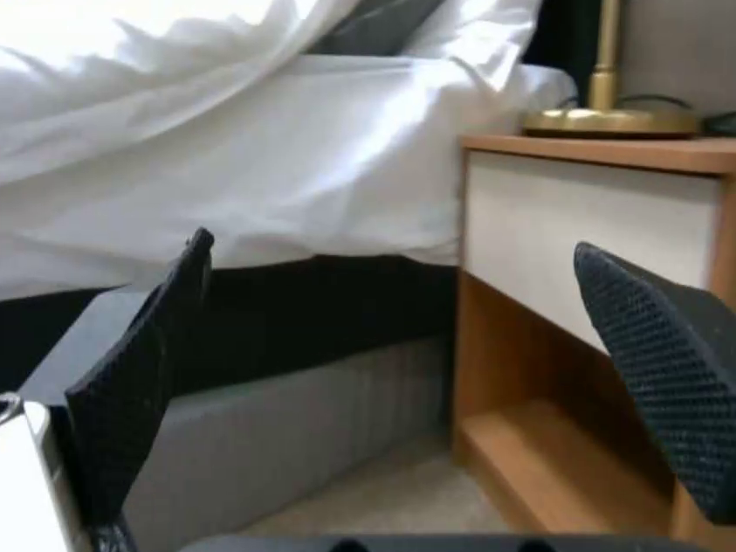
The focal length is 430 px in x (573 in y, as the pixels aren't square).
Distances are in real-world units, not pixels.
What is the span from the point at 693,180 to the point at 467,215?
1.081 feet

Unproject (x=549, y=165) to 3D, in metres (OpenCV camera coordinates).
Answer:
(0.214, -0.098, 0.500)

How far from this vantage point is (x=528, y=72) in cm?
72.8

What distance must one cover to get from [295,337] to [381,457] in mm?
249

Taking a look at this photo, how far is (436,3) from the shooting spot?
733 millimetres

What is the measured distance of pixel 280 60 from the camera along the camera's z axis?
0.509m

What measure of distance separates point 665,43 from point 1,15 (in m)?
0.878

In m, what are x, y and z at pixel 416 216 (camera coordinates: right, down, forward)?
(0.073, -0.067, 0.639)

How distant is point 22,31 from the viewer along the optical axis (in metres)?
0.387

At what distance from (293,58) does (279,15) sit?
4.4 centimetres

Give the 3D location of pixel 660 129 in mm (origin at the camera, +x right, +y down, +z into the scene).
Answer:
(360, -135, 519)

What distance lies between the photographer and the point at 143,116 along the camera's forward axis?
1.447ft

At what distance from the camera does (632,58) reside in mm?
725

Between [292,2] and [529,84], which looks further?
[529,84]

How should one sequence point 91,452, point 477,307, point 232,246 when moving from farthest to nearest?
point 477,307 → point 232,246 → point 91,452

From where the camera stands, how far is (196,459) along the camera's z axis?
1.883 feet

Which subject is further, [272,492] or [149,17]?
[272,492]

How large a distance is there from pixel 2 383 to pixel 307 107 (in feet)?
1.403

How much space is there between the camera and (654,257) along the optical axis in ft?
1.299

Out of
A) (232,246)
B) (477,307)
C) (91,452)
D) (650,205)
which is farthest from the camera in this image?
(477,307)

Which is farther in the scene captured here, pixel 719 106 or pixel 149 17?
pixel 719 106

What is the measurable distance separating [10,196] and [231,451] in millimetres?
350

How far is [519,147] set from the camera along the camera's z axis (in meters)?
0.534
